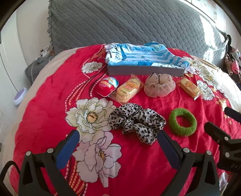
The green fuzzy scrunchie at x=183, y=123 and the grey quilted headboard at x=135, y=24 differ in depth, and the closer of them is the green fuzzy scrunchie.
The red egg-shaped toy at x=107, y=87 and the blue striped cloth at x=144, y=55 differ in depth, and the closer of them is the red egg-shaped toy.
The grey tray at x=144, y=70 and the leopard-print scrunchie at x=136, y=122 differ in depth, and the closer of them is the leopard-print scrunchie.
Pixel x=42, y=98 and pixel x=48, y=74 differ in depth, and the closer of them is pixel x=42, y=98.
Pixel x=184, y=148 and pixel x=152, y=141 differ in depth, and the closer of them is pixel x=184, y=148.
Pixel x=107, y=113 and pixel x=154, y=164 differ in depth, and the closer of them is pixel x=154, y=164.
